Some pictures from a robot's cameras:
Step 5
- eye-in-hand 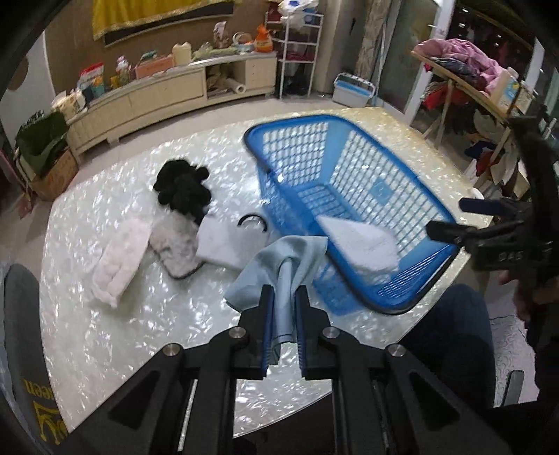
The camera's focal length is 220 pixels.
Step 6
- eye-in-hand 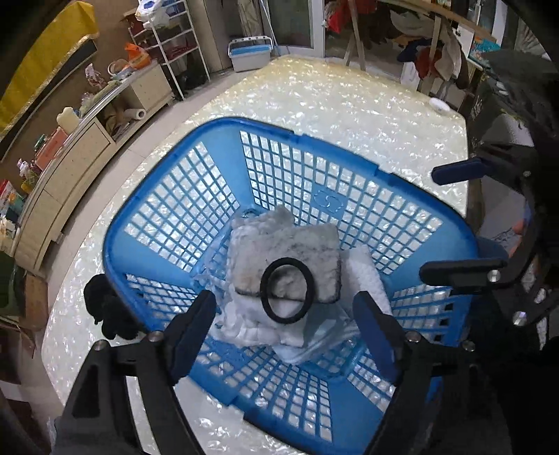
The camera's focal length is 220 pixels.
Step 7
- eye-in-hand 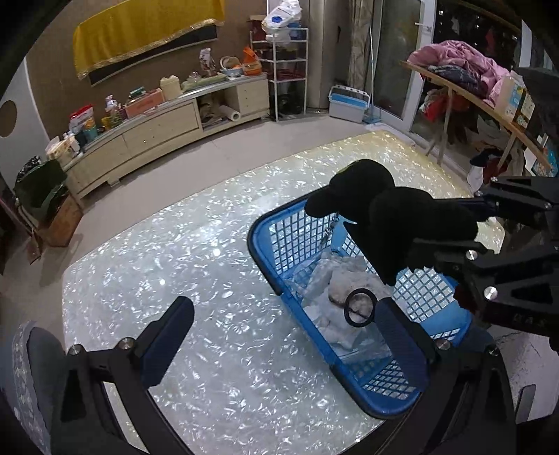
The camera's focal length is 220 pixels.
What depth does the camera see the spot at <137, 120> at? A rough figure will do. 101cm
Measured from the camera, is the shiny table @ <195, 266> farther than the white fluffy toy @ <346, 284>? Yes
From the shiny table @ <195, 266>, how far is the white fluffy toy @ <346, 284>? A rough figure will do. 26cm
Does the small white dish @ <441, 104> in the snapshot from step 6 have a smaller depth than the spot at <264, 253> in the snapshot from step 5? No
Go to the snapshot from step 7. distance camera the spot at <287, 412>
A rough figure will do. 22cm
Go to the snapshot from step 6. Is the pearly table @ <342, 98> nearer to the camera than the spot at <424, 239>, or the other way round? The spot at <424, 239>
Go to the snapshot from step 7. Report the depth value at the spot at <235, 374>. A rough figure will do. 26cm
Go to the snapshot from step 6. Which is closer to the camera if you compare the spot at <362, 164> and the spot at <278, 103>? The spot at <362, 164>
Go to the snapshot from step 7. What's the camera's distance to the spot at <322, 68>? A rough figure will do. 142cm
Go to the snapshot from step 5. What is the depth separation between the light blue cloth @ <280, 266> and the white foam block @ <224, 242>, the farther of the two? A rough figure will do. 15cm
